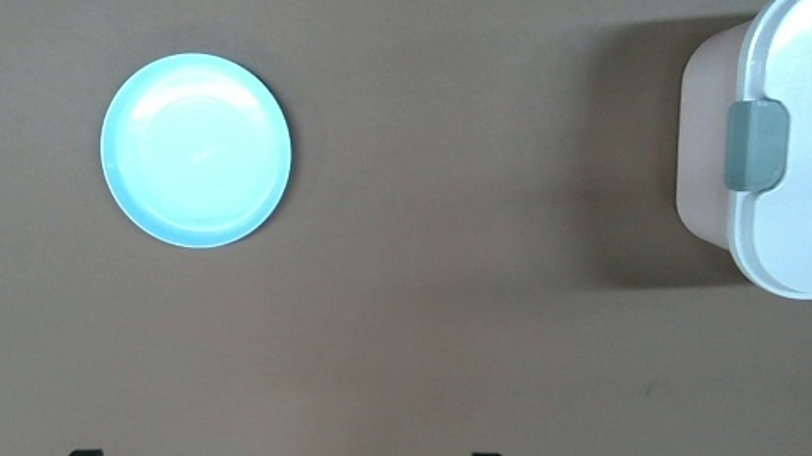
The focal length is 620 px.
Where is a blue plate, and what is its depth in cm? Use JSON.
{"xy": [195, 136], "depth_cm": 60.4}
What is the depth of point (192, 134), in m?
0.604
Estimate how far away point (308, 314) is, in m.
0.642
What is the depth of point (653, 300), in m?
0.624
